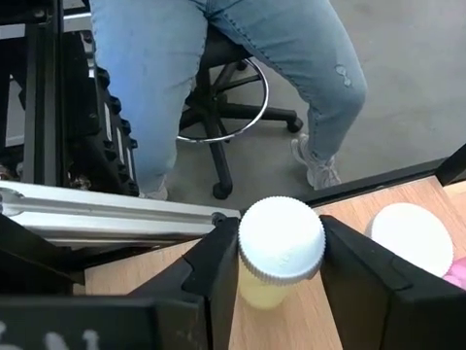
fingertip-to-white-capped pink bottle near [414, 238] distance:
4.3 cm
gripper tip distance to the white cap near [279, 246]:
1.7 cm
